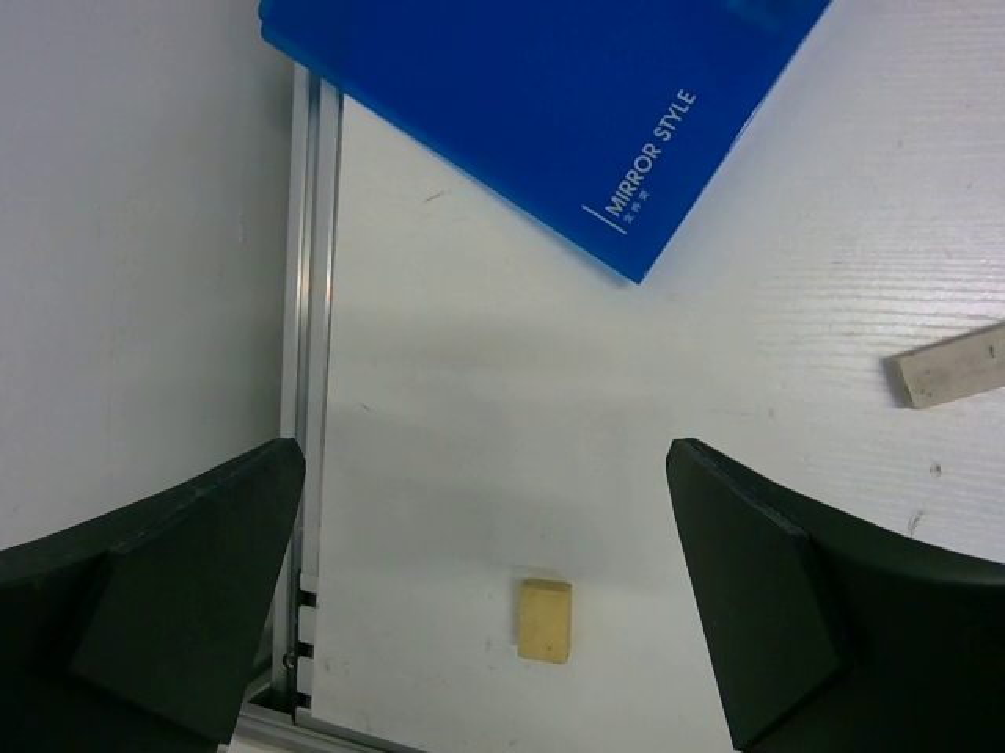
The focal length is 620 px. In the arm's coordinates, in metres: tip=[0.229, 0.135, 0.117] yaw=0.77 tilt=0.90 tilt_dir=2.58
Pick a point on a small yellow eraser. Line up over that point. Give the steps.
Small yellow eraser: at (545, 600)
Spot straight below the gripper: (576, 416)
Gap right in the picture ≈ -0.012 m
Gap up in the picture ≈ -0.079 m
Picture right, in the arm's axes = (cos(yaw), sin(yaw)) = (cos(0.77), sin(0.77)) = (0.718, 0.696)
Picture up, in the arm's axes = (-sin(yaw), cos(yaw)) = (-0.696, 0.718)
Move = gap right × picture right + gap up × picture up = -0.012 × (0.718, 0.696) + (-0.079) × (-0.696, 0.718) = (0.046, -0.065) m
Goal = tip + move = (0.229, 0.135) + (0.046, -0.065) = (0.275, 0.070) m
Length of the move = √(0.046² + (-0.065)²) = 0.080 m
Lined up to begin with (within 0.02 m)? 0.080 ≥ 0.02, so no
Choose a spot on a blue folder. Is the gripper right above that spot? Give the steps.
Blue folder: at (599, 110)
Spot straight below the gripper: (576, 416)
Gap right in the picture ≈ 0.014 m
Gap up in the picture ≈ 0.123 m
Picture right, in the arm's axes = (cos(yaw), sin(yaw)) = (cos(0.77), sin(0.77)) = (0.718, 0.696)
Picture up, in the arm's axes = (-sin(yaw), cos(yaw)) = (-0.696, 0.718)
Move = gap right × picture right + gap up × picture up = 0.014 × (0.718, 0.696) + 0.123 × (-0.696, 0.718) = (-0.076, 0.098) m
Goal = tip + move = (0.229, 0.135) + (-0.076, 0.098) = (0.153, 0.233) m
Length of the move = √((-0.076)² + 0.098²) = 0.124 m
Lined up (within 0.02 m)? 0.124 ≥ 0.02, so no
